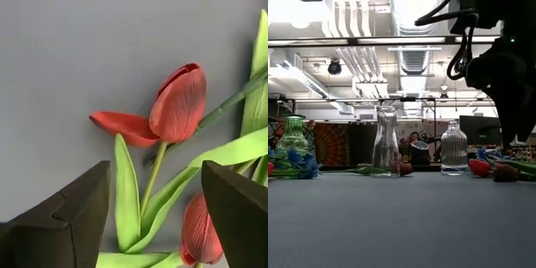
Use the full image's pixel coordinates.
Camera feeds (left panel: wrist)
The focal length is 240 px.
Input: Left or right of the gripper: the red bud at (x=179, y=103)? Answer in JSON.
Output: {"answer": "right"}
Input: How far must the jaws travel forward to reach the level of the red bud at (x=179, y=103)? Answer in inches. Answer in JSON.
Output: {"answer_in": 1.5}
